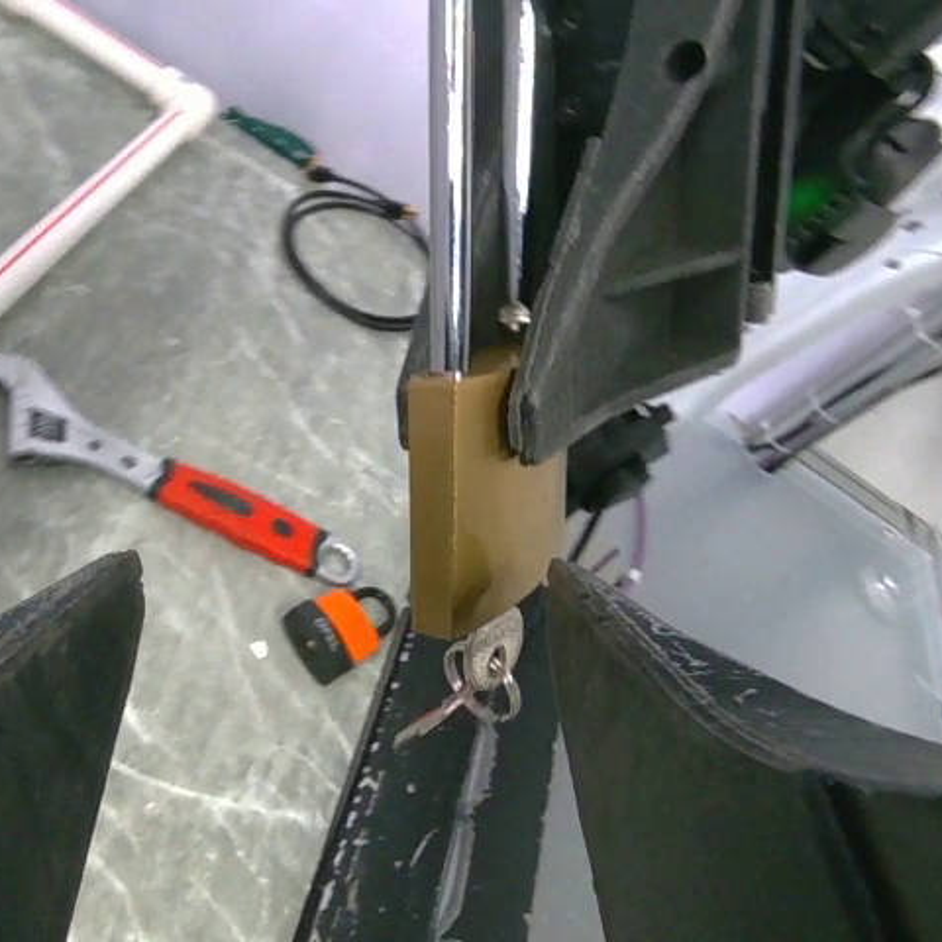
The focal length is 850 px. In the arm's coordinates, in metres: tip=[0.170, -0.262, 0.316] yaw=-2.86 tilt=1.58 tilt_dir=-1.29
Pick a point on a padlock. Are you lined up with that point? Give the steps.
Padlock: at (334, 636)
Where the gripper would land if lowered straight down: (49, 916)
Error right in the image ≈ 0.113 m
Error up in the image ≈ 0.149 m
Image right, in the arm's axes = (cos(yaw), sin(yaw)) = (cos(-2.86), sin(-2.86)) = (-0.961, -0.278)
Image up, in the arm's axes = (-sin(yaw), cos(yaw)) = (0.278, -0.961)
Move = error right · image right + error up · image up = 0.113 · (-0.961, -0.278) + 0.149 · (0.278, -0.961) = (-0.067, -0.175) m
New position = tip + move = (0.170, -0.262) + (-0.067, -0.175) = (0.103, -0.437) m
Distance to move = √((-0.067)² + (-0.175)²) = 0.187 m
Lined up (within 0.02 m)? 0.187 ≥ 0.02, so no
